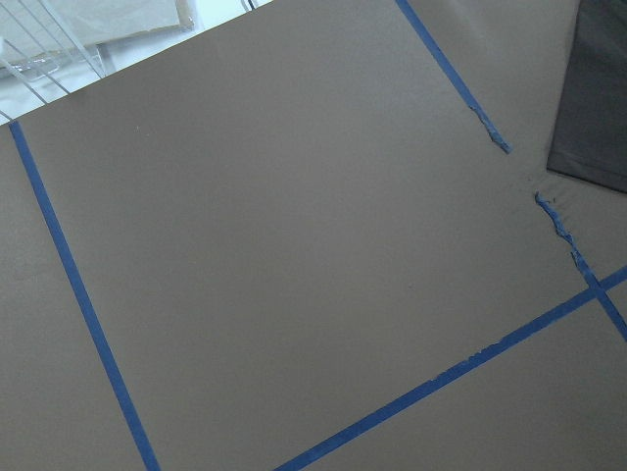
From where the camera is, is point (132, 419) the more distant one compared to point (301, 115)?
no

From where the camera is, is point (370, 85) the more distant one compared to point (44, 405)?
yes

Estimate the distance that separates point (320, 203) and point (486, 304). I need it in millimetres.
roughly 172 mm

